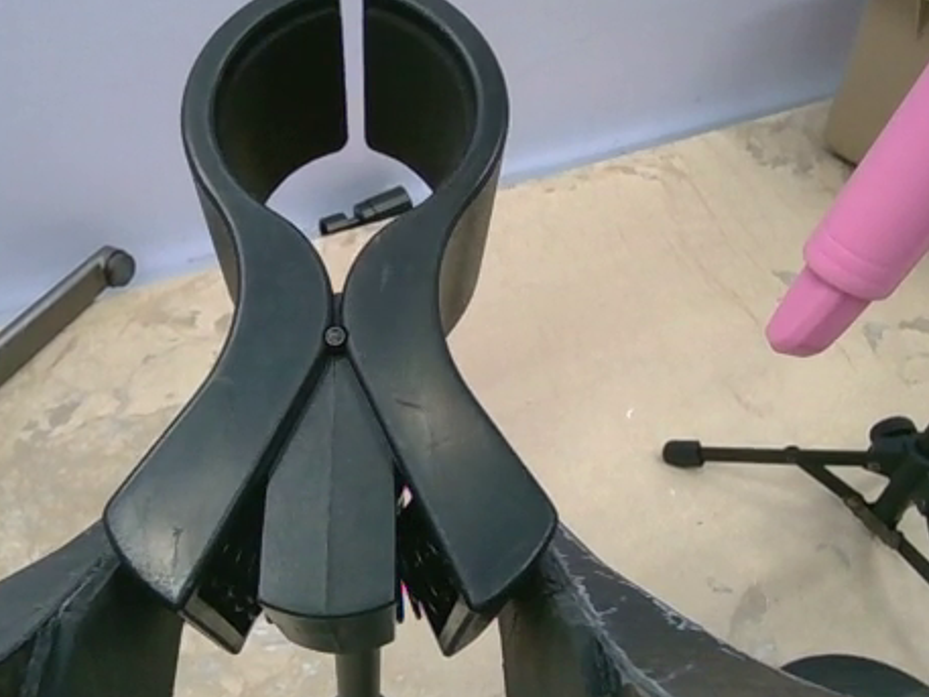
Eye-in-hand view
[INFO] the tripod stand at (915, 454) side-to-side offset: 25.9 cm to the right.
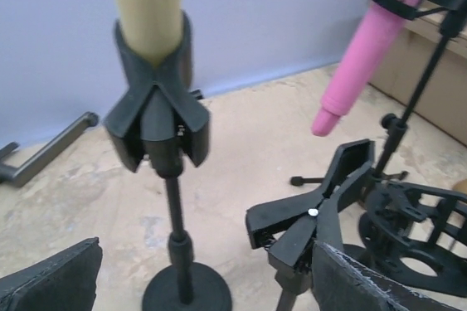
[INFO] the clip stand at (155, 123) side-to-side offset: 2.7 cm to the left.
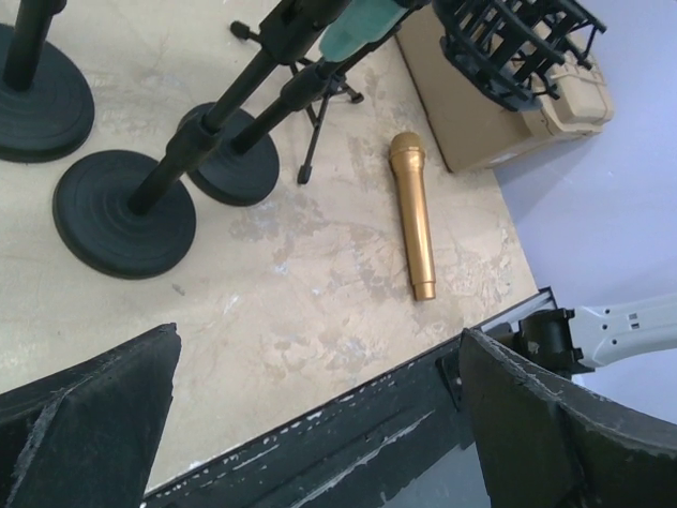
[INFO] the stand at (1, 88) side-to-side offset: 23.8 cm to the left.
